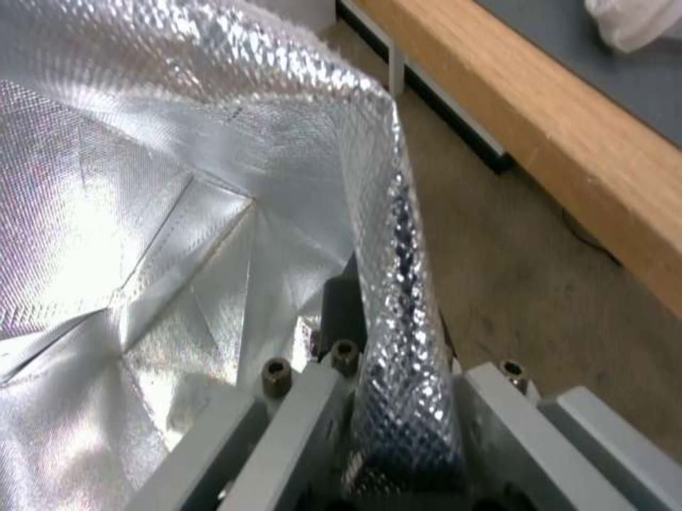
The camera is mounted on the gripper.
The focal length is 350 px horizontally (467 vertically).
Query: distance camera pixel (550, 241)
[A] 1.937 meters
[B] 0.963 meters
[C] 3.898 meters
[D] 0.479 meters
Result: B
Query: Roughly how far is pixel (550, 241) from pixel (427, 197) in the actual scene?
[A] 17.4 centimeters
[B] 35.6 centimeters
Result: B
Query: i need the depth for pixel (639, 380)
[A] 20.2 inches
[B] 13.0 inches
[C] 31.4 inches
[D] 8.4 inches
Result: C
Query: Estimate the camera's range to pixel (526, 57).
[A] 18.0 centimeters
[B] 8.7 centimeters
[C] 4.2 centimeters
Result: A
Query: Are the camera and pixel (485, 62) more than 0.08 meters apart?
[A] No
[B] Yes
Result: B
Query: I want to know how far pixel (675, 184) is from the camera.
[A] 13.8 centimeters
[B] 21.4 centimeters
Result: A
